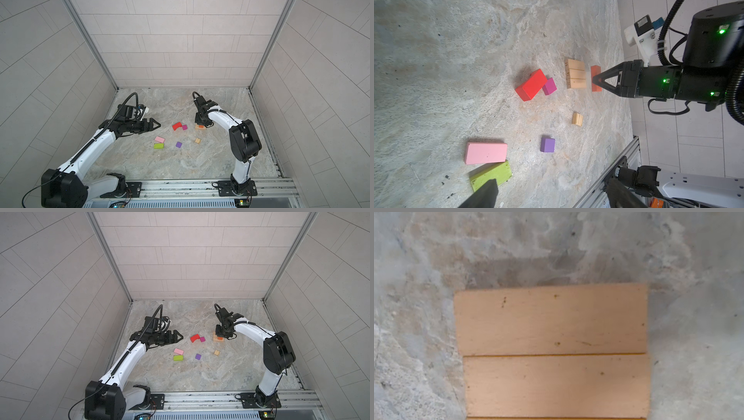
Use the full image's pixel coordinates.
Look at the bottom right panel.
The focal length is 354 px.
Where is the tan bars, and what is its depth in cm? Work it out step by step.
Pixel: (555, 352)
Edges: (455, 321), (648, 318)
Size in the image = sqrt((648 - 455)^2 + (321 - 318)^2) = 193 px
True size: about 7.5 cm
Distance = focal length * true size / size in the image = 354 * 7.5 / 193 = 13.8 cm
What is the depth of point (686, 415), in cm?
15.3
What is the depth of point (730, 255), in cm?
13.8
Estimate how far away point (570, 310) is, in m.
0.136
